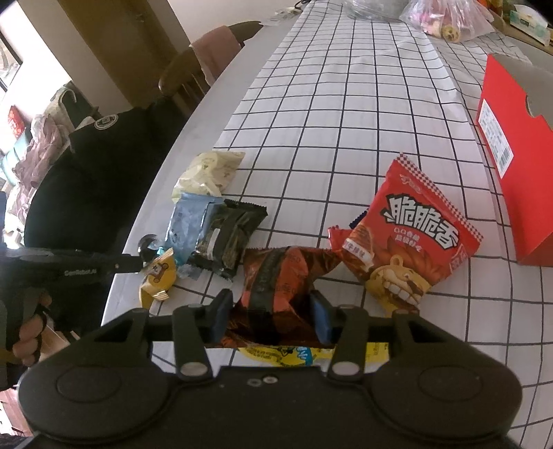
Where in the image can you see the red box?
(512, 145)

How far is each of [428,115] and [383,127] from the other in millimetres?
72

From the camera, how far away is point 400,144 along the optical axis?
9.85 inches

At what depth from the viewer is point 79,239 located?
0.510 metres

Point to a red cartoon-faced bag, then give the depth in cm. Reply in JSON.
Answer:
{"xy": [411, 238], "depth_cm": 15.9}

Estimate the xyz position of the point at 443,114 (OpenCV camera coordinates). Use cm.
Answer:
(22.6, -15.9, 25.4)

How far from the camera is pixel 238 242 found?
8.79 inches

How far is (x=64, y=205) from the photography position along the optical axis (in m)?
0.490

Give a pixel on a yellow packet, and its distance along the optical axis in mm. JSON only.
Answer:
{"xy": [287, 356], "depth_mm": 157}

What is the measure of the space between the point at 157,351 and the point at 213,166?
197mm

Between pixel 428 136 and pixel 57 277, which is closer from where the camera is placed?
pixel 57 277

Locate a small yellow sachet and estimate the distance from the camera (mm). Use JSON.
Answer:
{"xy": [157, 280], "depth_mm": 235}

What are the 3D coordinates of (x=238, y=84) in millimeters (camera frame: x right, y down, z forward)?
(-60, -282, 420)

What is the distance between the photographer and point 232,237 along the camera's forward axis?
221 millimetres

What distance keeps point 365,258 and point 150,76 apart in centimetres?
250.6

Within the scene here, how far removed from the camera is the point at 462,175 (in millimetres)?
210

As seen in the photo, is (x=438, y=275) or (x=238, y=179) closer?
(x=438, y=275)

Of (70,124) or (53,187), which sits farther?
(70,124)

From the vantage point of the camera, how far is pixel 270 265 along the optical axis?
5.31 inches

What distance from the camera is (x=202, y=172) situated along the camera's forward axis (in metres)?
0.252

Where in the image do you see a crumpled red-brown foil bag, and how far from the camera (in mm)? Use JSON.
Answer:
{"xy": [280, 276], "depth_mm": 129}

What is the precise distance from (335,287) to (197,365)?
0.162 meters
